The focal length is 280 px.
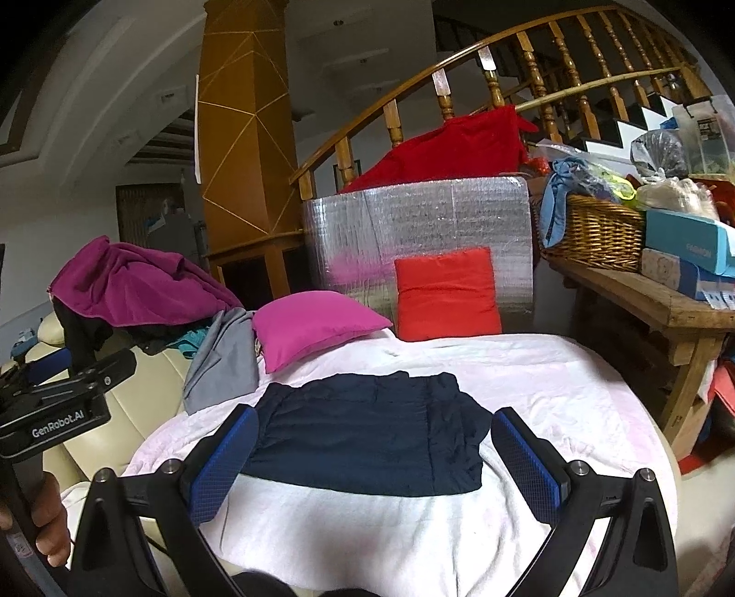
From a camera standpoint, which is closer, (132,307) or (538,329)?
(132,307)

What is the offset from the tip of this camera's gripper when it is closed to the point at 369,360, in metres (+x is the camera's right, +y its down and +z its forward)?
(-0.012, 0.078, 0.718)

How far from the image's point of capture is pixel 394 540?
311 millimetres

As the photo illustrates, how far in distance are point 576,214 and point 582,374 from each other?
1.471 feet

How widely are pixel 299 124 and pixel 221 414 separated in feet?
14.27

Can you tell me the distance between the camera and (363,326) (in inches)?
33.28

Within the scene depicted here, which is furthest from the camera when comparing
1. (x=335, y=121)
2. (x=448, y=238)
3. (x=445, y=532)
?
(x=335, y=121)

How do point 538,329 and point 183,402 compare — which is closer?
point 183,402

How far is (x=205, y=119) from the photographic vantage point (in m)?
0.92

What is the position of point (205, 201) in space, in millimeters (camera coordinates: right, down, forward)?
(-801, -581, 1087)

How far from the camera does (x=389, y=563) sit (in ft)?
0.91

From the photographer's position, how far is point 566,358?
0.67 metres

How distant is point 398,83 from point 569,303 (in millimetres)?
3880

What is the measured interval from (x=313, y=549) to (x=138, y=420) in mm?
634

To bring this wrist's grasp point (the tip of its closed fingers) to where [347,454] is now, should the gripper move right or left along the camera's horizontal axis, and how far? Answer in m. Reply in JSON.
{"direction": "left", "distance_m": 0.042}

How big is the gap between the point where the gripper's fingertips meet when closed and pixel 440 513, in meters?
0.34

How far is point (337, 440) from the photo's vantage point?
460mm

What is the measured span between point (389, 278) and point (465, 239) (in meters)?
0.38

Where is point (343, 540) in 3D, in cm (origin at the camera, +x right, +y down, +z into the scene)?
(-4.3, 32.0, 32.2)

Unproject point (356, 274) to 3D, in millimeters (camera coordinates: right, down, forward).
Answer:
(-73, -223, 1284)

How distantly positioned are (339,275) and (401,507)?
42.72 inches

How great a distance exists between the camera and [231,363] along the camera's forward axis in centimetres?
83.8

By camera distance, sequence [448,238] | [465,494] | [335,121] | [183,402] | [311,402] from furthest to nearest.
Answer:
[335,121] > [448,238] > [183,402] > [311,402] > [465,494]

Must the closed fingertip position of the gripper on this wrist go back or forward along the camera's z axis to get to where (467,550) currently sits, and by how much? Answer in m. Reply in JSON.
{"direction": "forward", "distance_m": 0.141}

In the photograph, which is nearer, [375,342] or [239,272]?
[375,342]

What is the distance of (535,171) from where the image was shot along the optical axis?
2.332 ft

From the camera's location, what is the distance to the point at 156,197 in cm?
322.3
